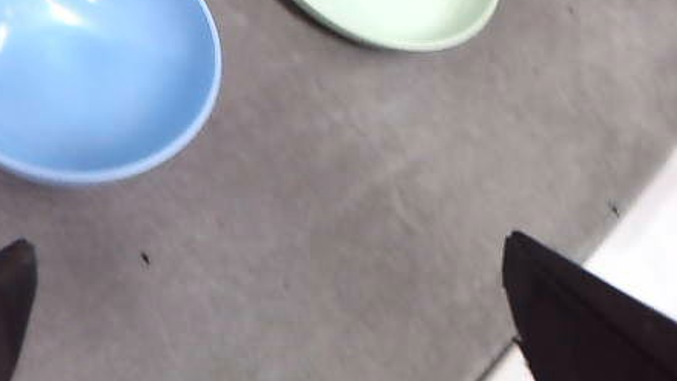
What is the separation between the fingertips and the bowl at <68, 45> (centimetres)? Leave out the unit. 27.3
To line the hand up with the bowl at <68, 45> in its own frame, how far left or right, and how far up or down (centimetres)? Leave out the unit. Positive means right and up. [-10.9, -3.7]
